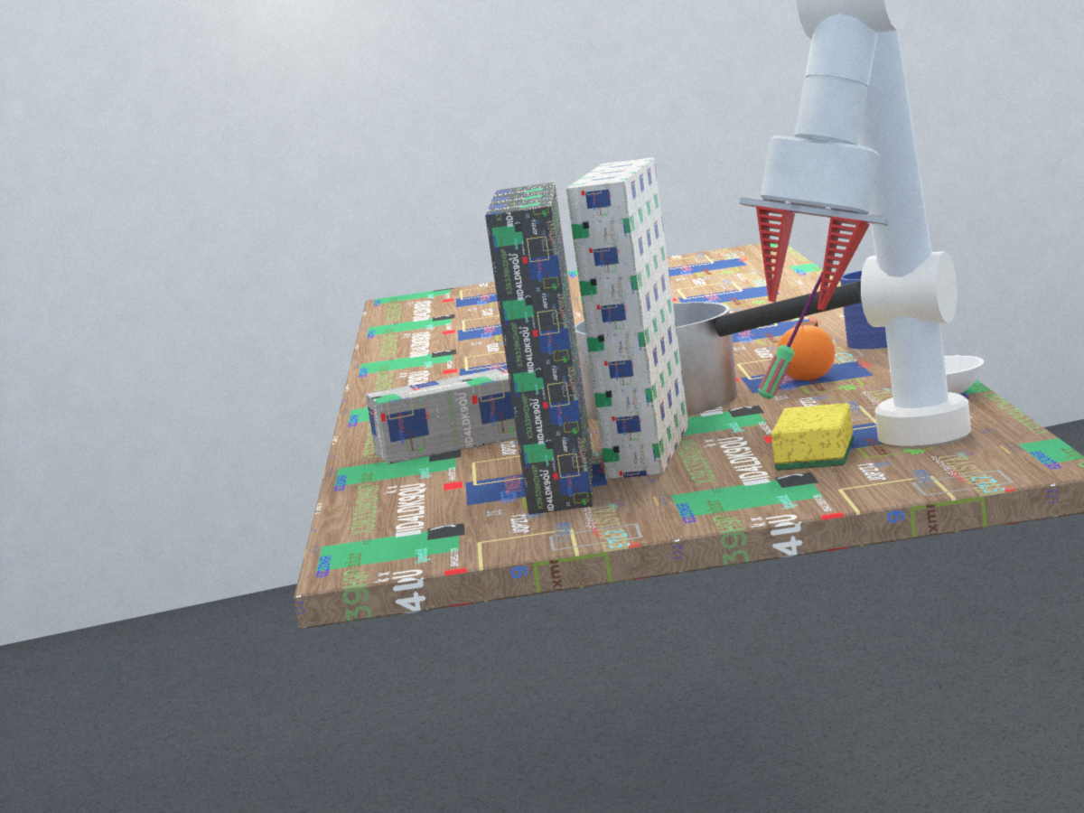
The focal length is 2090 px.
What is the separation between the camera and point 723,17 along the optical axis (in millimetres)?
5293

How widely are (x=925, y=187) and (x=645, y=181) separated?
3.63m

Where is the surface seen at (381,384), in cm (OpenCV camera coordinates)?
(-20.1, -2.8, 262.8)

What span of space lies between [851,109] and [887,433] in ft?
1.29

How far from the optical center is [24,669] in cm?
481.3

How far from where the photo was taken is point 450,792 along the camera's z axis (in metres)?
3.71

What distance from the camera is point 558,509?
1877mm

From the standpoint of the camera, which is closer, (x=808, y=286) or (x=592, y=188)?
(x=592, y=188)

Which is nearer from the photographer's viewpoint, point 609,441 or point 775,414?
point 609,441

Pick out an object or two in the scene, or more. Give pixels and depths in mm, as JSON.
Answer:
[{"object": "box", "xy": [442, 415], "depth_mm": 2174}]

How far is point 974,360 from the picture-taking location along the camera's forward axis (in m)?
2.13

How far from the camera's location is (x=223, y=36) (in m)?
4.96

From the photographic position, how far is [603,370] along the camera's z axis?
1.95 m

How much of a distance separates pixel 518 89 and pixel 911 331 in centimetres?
336.8

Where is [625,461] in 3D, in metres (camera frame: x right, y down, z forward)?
(0.078, 0.051, 1.962)

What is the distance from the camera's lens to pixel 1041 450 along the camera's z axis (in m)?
1.85

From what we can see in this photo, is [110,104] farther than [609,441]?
Yes

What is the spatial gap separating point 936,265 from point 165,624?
3.44 metres
